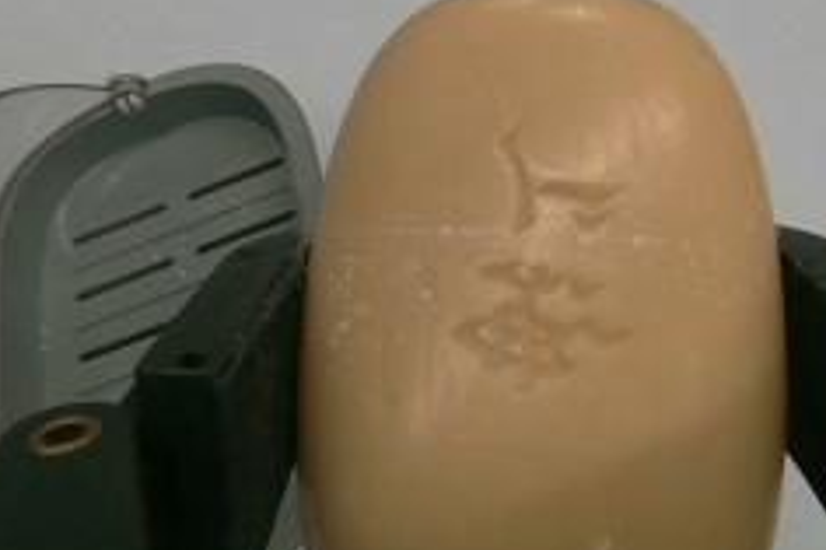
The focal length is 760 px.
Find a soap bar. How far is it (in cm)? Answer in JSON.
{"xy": [540, 422], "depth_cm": 7.3}
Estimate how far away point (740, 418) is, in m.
0.077
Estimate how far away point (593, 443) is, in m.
0.073
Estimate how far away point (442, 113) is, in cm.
8.6
